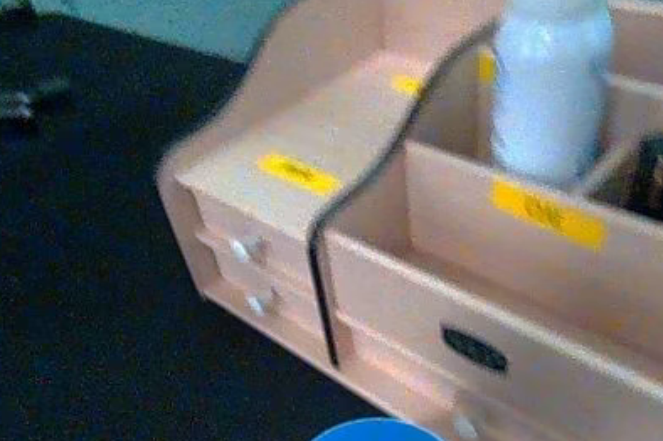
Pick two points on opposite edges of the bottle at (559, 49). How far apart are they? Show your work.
True span ≈ 4.2 cm
Opposite edges: (495, 47), (609, 52)
Apparent span = √((609 - 495)² + (52 - 47)²) = 114 px
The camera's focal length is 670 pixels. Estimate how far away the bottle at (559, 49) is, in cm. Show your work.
Distance = focal length · true span / apparent span = 670 · 4.2 / 114 = 24.7 cm
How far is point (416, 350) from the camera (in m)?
0.289
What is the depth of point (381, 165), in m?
0.299
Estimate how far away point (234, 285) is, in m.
0.393
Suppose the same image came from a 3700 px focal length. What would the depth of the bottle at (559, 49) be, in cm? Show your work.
Distance = focal length · true span / apparent span = 3700 · 4.2 / 114 = 136.3 cm
